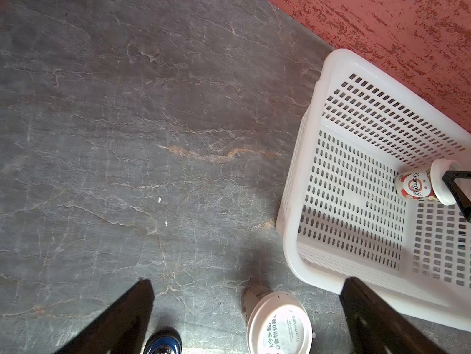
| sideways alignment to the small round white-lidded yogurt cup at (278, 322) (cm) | right by 3.3 |
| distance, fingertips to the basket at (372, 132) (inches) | 13.9 |
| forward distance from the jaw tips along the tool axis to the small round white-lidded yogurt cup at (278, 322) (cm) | 6.3 |
